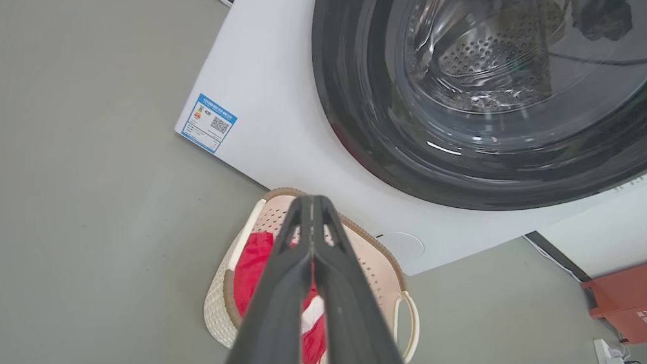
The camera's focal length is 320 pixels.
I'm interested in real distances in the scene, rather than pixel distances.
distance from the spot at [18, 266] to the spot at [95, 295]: 4 inches
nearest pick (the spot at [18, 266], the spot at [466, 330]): the spot at [18, 266]
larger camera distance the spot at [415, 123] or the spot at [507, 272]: the spot at [507, 272]
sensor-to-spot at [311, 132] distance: 20 inches
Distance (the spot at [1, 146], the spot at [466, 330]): 37 inches
